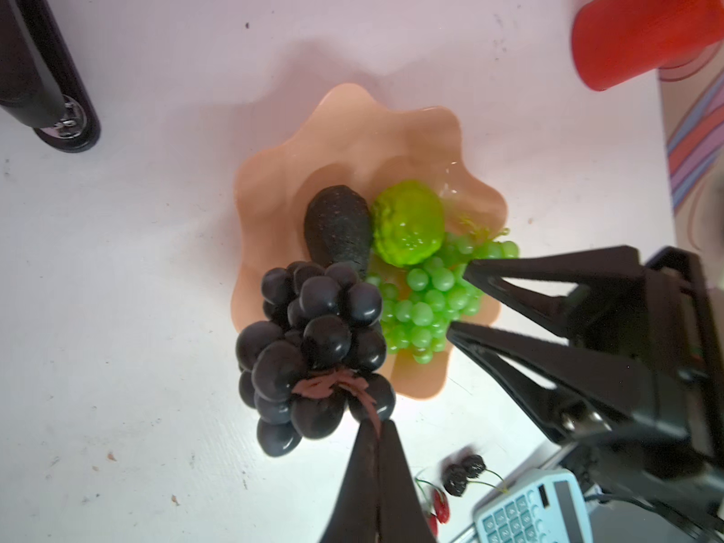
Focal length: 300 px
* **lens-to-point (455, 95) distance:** 0.33 m
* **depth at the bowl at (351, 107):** 0.24 m
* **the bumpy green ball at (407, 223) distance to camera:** 0.25 m
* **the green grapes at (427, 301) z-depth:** 0.25 m
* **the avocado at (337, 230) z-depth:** 0.24 m
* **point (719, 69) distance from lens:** 0.43 m
